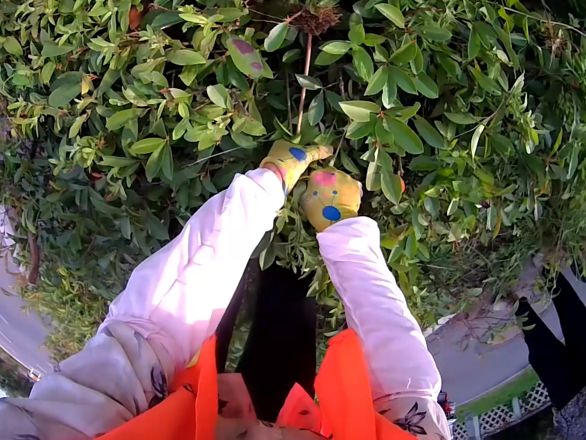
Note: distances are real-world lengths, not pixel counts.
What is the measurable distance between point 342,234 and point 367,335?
13.3cm

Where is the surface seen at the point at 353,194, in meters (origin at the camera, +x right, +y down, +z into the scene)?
(0.089, -0.035, 0.391)

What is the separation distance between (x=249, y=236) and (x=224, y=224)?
4.5 centimetres

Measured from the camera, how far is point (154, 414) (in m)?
0.137

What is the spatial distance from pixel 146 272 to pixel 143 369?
0.095 m

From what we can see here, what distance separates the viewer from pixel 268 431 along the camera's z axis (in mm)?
211

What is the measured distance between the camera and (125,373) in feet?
0.490

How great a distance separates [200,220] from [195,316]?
105 millimetres

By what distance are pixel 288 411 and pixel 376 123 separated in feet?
1.402

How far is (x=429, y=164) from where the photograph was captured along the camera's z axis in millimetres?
406

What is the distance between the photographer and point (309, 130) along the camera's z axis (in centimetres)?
43.1

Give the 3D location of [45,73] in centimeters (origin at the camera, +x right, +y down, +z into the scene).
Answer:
(-37.2, -22.0, 24.2)

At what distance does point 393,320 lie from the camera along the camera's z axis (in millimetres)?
301

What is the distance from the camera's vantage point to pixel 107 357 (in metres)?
0.151

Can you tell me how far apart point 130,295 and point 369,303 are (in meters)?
0.267

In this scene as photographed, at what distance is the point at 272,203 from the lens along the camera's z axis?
1.144 feet

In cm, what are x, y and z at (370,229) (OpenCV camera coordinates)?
(10.4, 1.4, 35.9)

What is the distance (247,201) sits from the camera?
12.65 inches
